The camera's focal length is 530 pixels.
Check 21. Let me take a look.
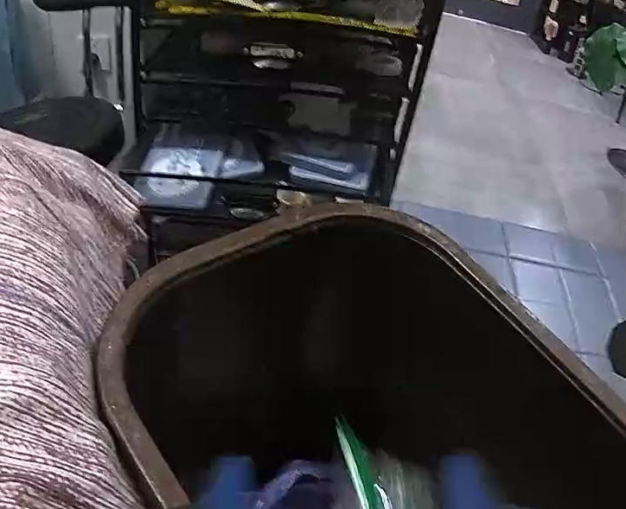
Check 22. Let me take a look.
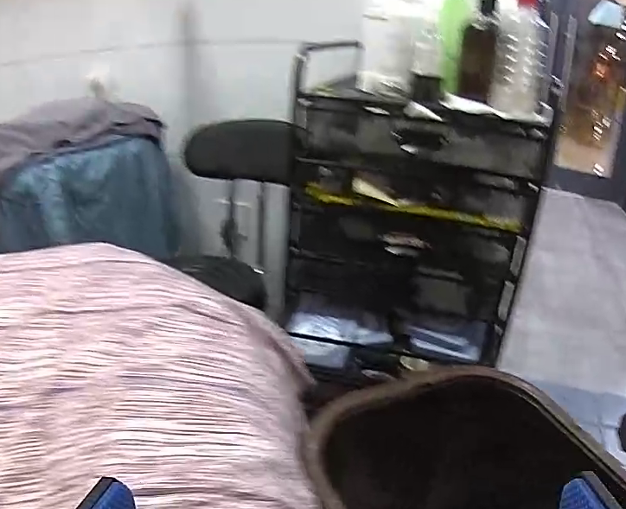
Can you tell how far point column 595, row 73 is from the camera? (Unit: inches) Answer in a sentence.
Relative to the camera, point column 595, row 73 sits at a depth of 140.8 inches.
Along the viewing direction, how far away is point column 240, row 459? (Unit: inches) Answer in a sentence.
Along the camera's viewing axis, point column 240, row 459 is 9.9 inches out.
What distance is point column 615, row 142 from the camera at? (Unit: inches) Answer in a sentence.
Point column 615, row 142 lies at roughly 144.5 inches from the camera.
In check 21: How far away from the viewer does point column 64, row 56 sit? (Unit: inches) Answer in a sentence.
Measured from the camera, point column 64, row 56 is 42.3 inches away.
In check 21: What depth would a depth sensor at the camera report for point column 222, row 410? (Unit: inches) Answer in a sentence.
From the look of it, point column 222, row 410 is 13.4 inches from the camera.
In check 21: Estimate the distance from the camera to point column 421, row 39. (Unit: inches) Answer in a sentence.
From the look of it, point column 421, row 39 is 21.8 inches from the camera.
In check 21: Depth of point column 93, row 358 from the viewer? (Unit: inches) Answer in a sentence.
The range from the camera to point column 93, row 358 is 8.6 inches.
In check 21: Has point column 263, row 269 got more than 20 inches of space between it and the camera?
No.
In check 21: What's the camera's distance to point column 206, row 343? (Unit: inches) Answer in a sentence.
Seen from the camera, point column 206, row 343 lies at a depth of 11.6 inches.
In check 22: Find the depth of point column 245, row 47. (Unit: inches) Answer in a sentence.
The camera sees point column 245, row 47 at a depth of 46.8 inches.
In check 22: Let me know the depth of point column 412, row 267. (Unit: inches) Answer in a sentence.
The depth of point column 412, row 267 is 29.7 inches.
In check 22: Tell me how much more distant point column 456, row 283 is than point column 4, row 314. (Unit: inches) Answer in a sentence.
The range offset of point column 456, row 283 beyond point column 4, row 314 is 15.3 inches.
